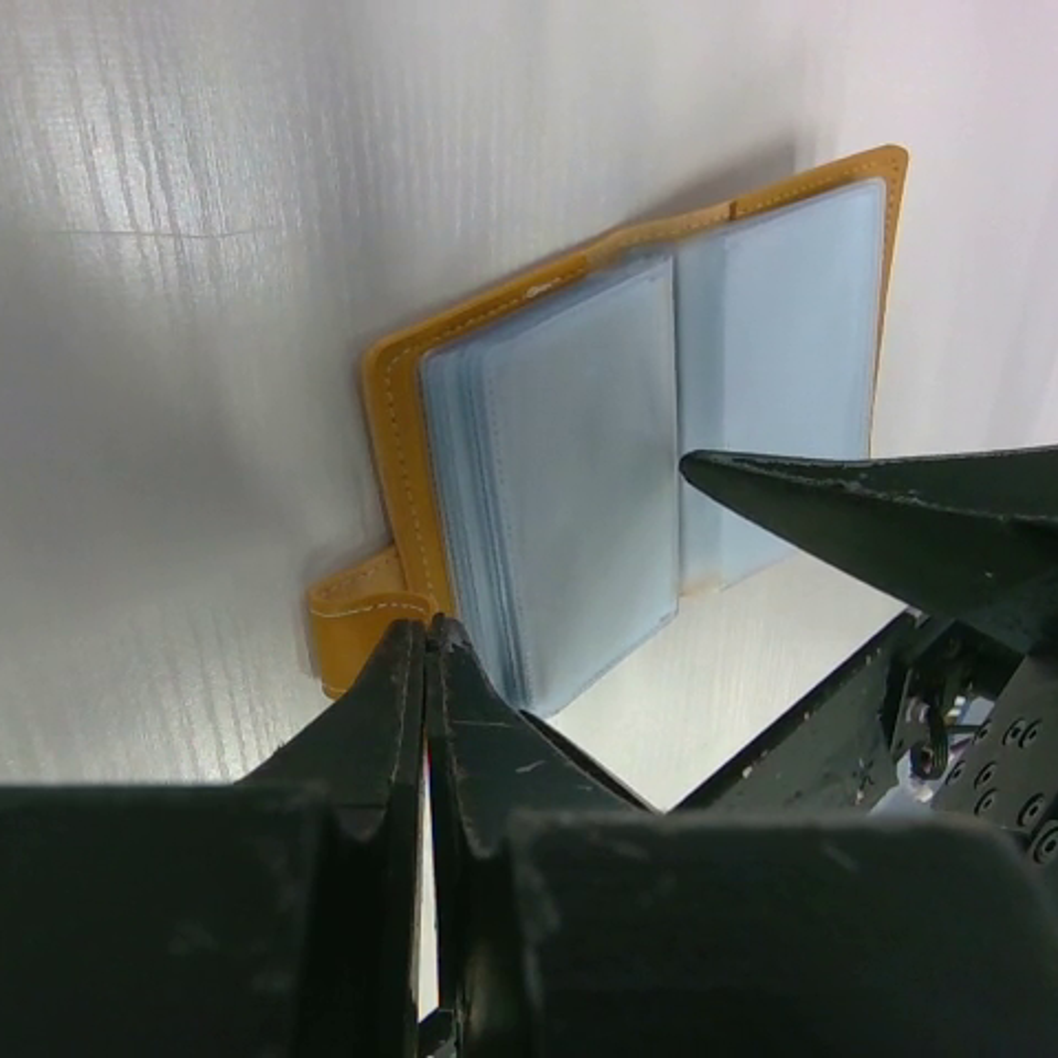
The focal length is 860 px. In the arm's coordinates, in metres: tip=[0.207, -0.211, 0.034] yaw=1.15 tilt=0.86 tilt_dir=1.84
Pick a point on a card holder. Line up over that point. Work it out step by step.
Card holder: pixel (726, 243)
Going straight down, the gripper lands at: (361, 606)
Gap right in the picture ≈ 0.095 m
Gap up in the picture ≈ 0.062 m
Picture right, in the arm's axes = (cos(yaw), sin(yaw)) = (cos(1.15), sin(1.15)) = (0.408, 0.913)
Picture up, in the arm's axes = (-sin(yaw), cos(yaw)) = (-0.913, 0.408)
Move = gap right × picture right + gap up × picture up = 0.095 × (0.408, 0.913) + 0.062 × (-0.913, 0.408) = (-0.018, 0.112) m
Target = tip + move = (0.207, -0.211) + (-0.018, 0.112) = (0.189, -0.099) m
Length of the move = √((-0.018)² + 0.112²) = 0.113 m
Lined up to begin with (within 0.02 m)? 0.113 ≥ 0.02, so no
